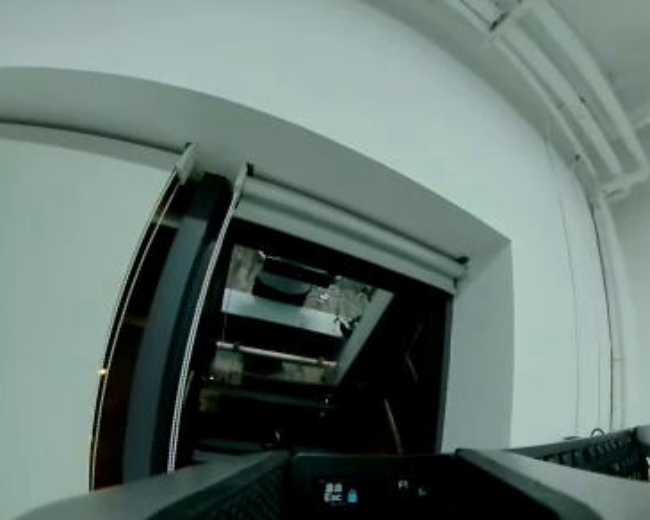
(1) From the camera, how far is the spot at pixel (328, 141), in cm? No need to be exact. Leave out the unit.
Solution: 57
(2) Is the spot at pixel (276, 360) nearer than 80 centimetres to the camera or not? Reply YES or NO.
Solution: NO
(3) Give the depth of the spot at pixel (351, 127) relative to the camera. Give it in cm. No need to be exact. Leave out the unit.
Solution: 60
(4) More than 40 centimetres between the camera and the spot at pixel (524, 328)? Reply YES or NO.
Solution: YES
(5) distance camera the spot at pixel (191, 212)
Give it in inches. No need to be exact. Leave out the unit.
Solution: 26
